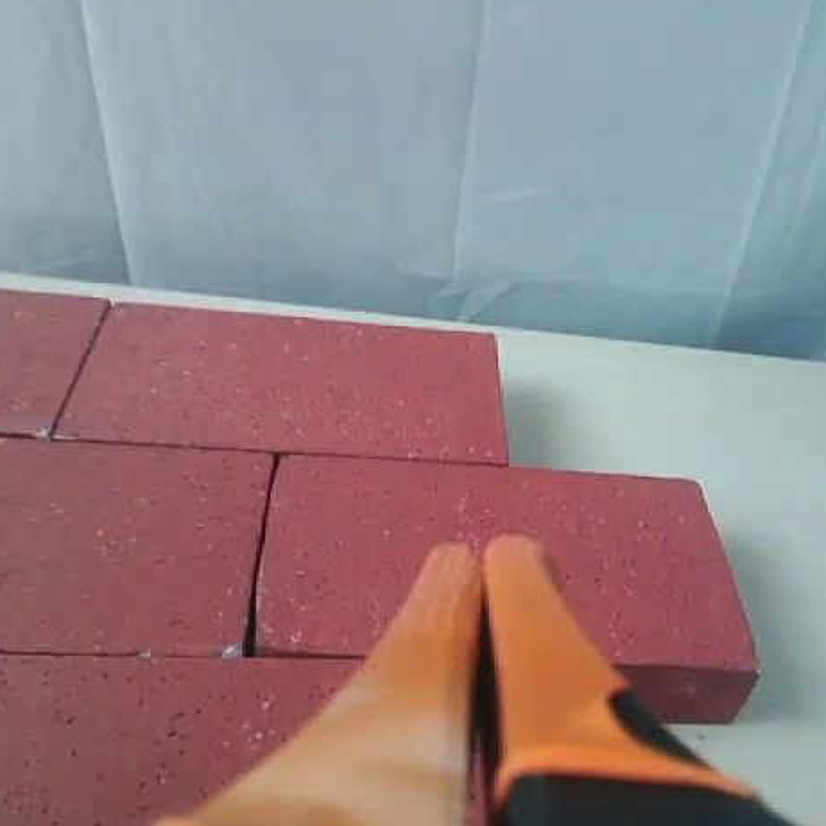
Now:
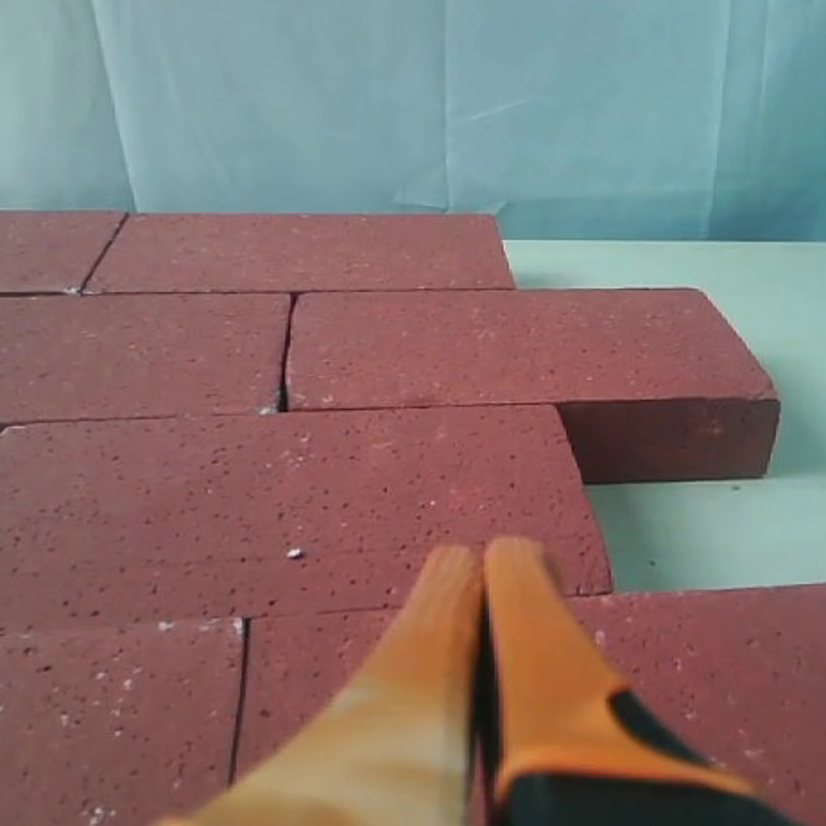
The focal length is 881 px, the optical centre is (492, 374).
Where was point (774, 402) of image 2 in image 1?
[753, 673]
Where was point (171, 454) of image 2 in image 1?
[127, 718]
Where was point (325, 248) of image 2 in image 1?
[315, 381]
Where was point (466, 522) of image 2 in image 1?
out of view
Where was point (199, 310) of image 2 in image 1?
[175, 478]
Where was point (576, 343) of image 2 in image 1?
[561, 562]
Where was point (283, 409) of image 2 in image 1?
[249, 651]
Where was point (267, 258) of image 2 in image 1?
[253, 396]
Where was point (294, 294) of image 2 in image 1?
[276, 457]
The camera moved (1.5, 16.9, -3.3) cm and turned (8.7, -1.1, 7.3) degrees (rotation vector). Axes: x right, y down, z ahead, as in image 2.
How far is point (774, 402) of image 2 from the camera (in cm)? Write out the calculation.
Match in image 1: (753, 673)
Lens distortion: small
Corrected for the turn = (753, 673) rotated by (-8.7, 1.1, -7.3) degrees = (836, 793)
Disparity in y = 793 - 402 = 391 px
Pixels from centre = 793 - 374 = 419 px
Depth = (focal length * move down - pixels from centre * move ahead) / disparity = (881 * 16.9 - 419 * (-3.3)) / 391 = (14888.9 - (-1382.7)) / 391 = 16271.6 / 391 = 41.6 cm
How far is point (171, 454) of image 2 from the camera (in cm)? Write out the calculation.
Match in image 1: (127, 718)
Lens distortion: small
Corrected for the turn = (127, 718) rotated by (-8.7, 1.1, -7.3) degrees = (177, 927)
Disparity in y = 927 - 454 = 473 px
Pixels from centre = 927 - 374 = 553 px
Depth = (focal length * move down - pixels from centre * move ahead) / disparity = (881 * 16.9 - 553 * (-3.3)) / 473 = (14888.9 - (-1824.9)) / 473 = 16713.8 / 473 = 35.3 cm
